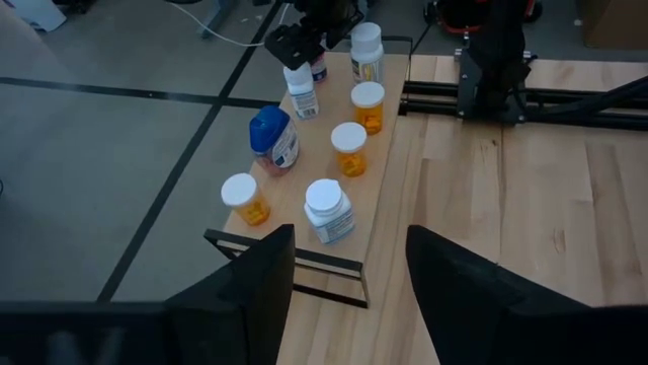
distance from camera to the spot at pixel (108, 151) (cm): 203.3
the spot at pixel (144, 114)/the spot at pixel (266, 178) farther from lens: spot at pixel (144, 114)
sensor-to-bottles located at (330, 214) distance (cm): 35.4
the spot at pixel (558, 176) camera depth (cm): 56.7
